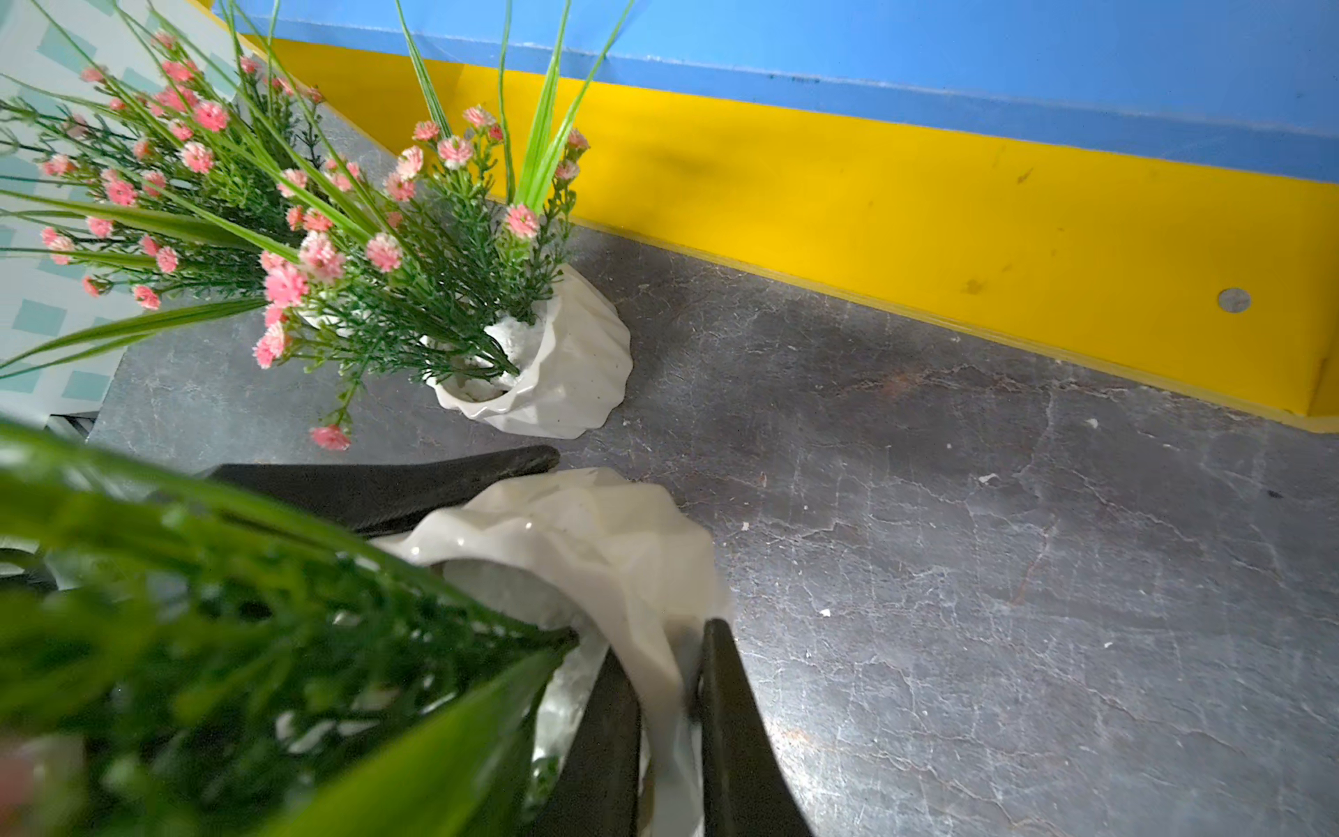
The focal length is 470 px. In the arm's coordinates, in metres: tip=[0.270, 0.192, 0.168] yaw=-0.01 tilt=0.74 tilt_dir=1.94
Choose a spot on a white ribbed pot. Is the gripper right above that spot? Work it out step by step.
White ribbed pot: at (565, 393)
Where the gripper would land: (760, 579)
Error right in the image ≈ -0.084 m
Error up in the image ≈ 0.084 m
Image right, in the arm's axes = (cos(yaw), sin(yaw)) = (cos(-0.01), sin(-0.01)) = (1.000, -0.010)
Image up, in the arm's axes = (-sin(yaw), cos(yaw)) = (0.010, 1.000)
Move = error right * image right + error up * image up = -0.084 * (1.000, -0.010) + 0.084 * (0.010, 1.000) = (-0.083, 0.085) m
Goal = tip + move = (0.270, 0.192) + (-0.083, 0.085) = (0.187, 0.277) m
Length of the move = sqrt((-0.083)^2 + 0.085^2) = 0.119 m
Lined up (within 0.02 m)? 0.119 >= 0.02, so no
